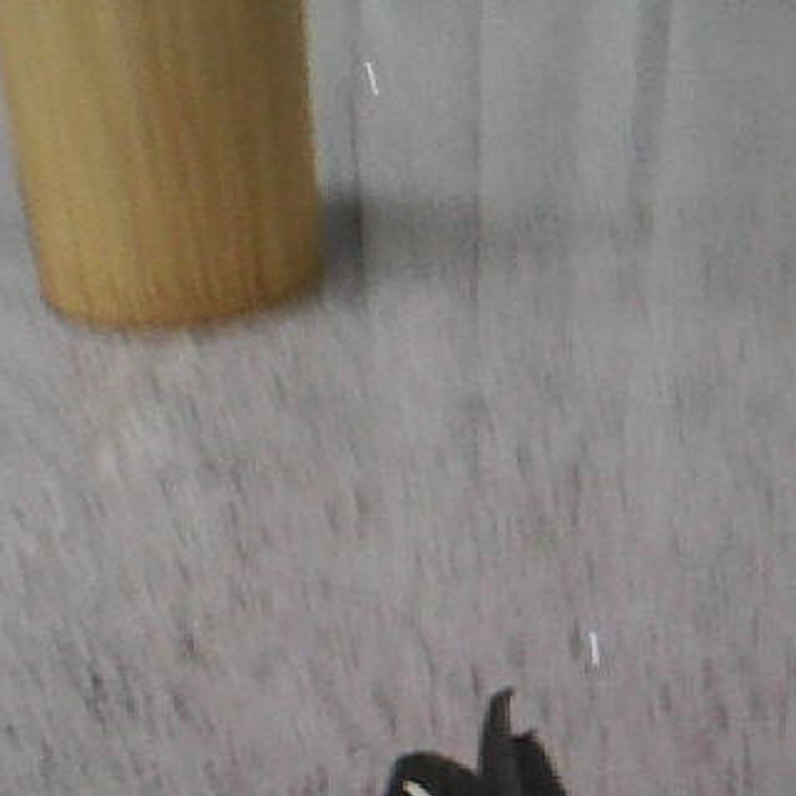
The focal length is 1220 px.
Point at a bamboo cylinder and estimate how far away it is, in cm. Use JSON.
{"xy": [150, 53], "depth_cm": 28.7}
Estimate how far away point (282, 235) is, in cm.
32.8
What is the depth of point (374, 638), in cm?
22.4
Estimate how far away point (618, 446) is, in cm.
27.6
